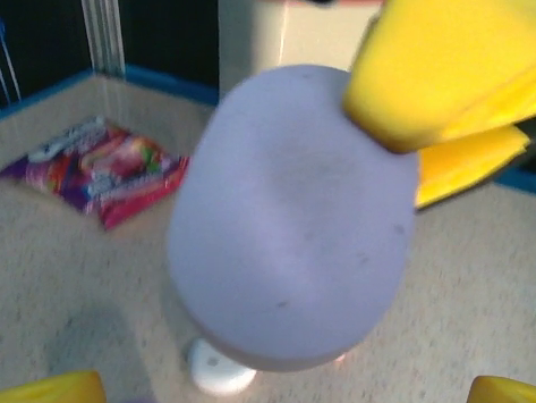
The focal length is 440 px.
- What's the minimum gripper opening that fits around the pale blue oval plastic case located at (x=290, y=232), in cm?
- 3.9 centimetres
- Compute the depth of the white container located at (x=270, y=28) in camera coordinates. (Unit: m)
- 0.362 metres
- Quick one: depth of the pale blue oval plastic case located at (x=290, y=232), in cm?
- 7.1 centimetres
